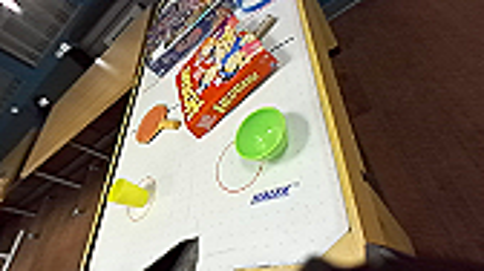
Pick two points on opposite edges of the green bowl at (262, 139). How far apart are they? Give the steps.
Physical span ≈ 9.7 cm
Opposite edges: (262, 110), (262, 160)
Span in the image = 160 - 110 = 50 px
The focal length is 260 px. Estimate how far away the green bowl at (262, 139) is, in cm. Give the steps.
Distance = focal length · physical span / span in the image = 260 · 9.7 / 50 = 50.4 cm
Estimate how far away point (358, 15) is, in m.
1.692
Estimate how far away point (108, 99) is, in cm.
145.6
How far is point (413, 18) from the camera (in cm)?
141.4
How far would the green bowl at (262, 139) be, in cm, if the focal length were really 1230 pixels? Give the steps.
Distance = focal length · physical span / span in the image = 1230 · 9.7 / 50 = 238.6 cm
